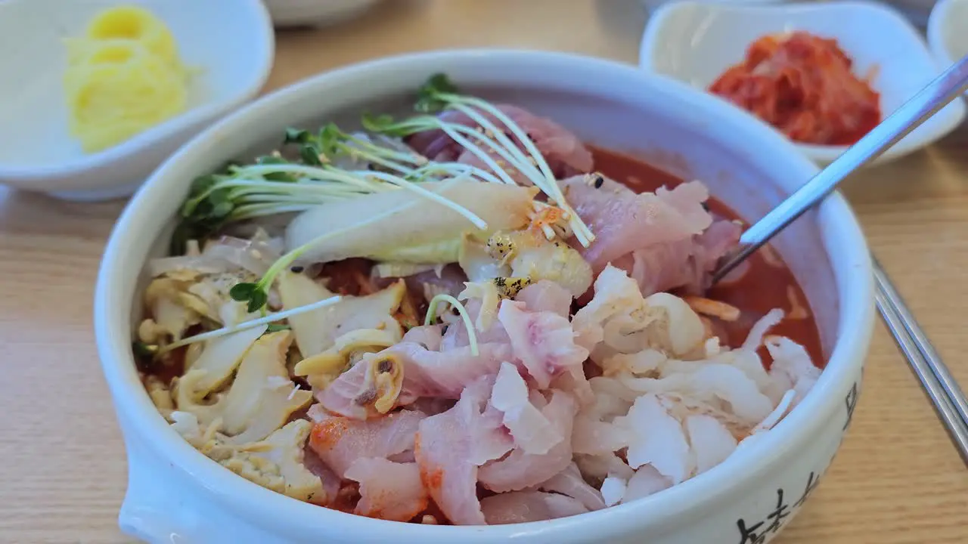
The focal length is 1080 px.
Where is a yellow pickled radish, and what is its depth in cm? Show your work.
Pixel: (123, 78)
Edge pixels: (88, 151), (152, 13)
Size in the image = sqrt((152 - 88)^2 + (151 - 13)^2) = 152 px
True size: about 5.9 cm
Distance = focal length * true size / size in the image = 1080 * 5.9 / 152 = 41.9 cm
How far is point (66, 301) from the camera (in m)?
0.357
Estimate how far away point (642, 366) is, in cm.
27.1
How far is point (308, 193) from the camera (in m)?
0.321
